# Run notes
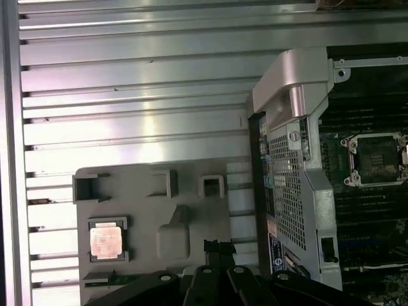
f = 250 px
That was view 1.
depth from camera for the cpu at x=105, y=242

344 mm

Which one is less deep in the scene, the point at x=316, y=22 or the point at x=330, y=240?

the point at x=330, y=240

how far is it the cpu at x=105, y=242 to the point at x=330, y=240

280 mm

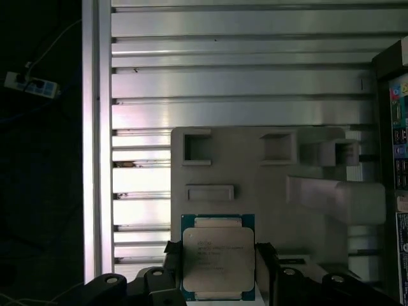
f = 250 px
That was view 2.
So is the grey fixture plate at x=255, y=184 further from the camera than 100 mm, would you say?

yes

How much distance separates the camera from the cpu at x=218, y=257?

145 mm

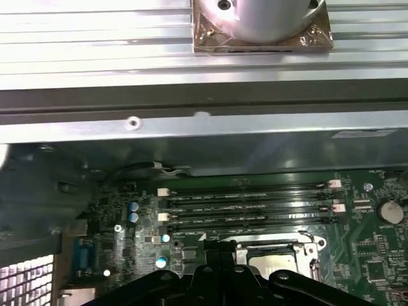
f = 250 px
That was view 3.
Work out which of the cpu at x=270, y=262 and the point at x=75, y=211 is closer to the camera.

the point at x=75, y=211

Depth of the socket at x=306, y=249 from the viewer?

216 mm

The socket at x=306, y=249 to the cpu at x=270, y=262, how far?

34 mm

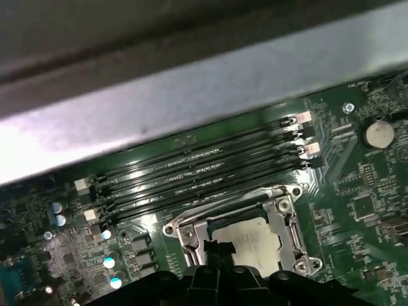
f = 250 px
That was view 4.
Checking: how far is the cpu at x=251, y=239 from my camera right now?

175 mm

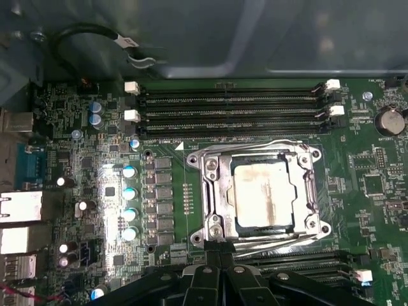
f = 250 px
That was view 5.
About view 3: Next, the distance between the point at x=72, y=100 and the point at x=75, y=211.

108 mm

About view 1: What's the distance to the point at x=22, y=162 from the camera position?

366 mm

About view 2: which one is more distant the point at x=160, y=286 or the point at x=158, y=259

the point at x=158, y=259

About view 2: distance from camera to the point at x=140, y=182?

314 mm

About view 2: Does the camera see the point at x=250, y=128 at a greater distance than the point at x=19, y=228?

no

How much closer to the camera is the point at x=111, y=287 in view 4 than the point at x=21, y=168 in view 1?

184 mm

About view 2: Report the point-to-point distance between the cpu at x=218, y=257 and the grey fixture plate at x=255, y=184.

174 mm

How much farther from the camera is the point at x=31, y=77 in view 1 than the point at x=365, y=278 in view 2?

57 mm

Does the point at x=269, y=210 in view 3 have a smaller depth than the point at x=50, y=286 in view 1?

yes

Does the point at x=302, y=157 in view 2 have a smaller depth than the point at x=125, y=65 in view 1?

yes

